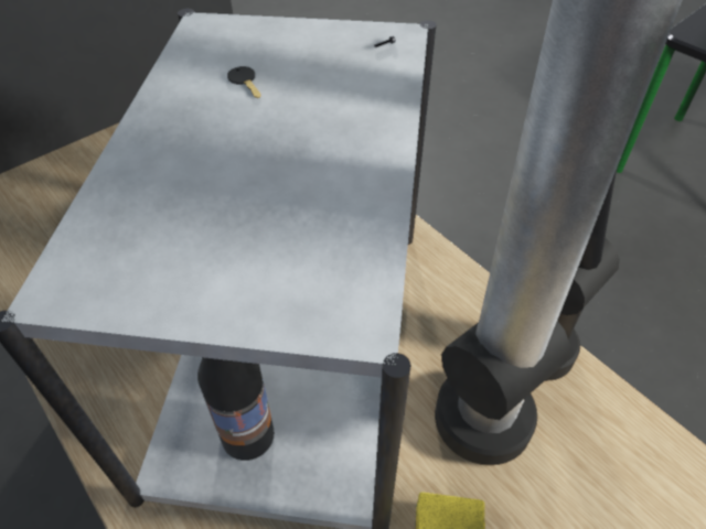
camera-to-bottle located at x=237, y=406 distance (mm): 578
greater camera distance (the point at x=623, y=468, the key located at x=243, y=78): point at x=623, y=468
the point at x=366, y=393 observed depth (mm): 724
